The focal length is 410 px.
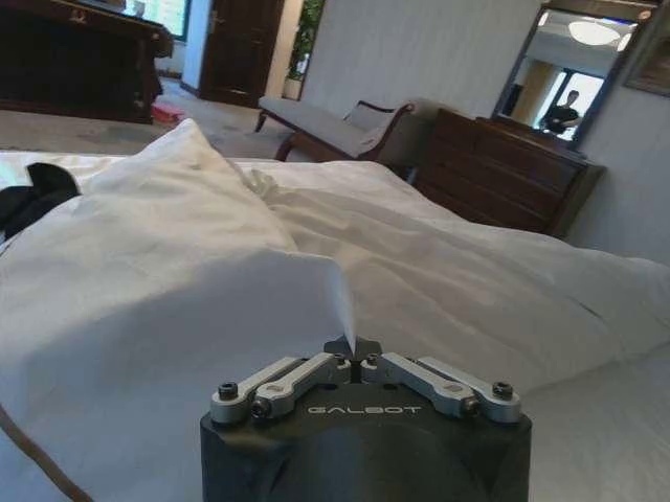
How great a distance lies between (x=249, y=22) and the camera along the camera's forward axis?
4.836 meters

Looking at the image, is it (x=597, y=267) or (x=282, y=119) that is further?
(x=282, y=119)

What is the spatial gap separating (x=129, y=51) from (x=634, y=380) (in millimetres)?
3966

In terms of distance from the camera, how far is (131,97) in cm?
359.0

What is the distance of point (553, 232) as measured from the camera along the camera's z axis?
2707mm

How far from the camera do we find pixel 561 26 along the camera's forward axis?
287.8cm

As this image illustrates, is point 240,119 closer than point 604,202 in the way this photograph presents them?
No

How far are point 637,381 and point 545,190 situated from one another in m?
1.988

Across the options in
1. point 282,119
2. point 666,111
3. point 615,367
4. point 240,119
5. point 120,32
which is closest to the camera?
point 615,367

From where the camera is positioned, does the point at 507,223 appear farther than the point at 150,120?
No

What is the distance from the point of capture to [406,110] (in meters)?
3.059

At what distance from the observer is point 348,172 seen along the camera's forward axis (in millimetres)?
1663

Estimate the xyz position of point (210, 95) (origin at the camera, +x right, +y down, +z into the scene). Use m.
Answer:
(-1.457, -1.939, 5.034)

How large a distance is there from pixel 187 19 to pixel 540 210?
4507 millimetres

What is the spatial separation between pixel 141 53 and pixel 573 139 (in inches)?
136.56

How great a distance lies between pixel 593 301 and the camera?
837 mm

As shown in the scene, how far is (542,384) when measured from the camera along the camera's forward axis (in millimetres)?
786

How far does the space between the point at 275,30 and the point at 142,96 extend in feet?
7.293

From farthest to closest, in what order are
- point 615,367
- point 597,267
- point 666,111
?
point 666,111
point 615,367
point 597,267

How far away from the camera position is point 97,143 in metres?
2.834

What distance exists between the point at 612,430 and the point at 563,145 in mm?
2709

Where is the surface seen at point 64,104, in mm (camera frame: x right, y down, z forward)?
(-2100, -1181, 3226)

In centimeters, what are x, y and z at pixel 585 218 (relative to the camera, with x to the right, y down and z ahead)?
(186.9, -25.2, 295.9)
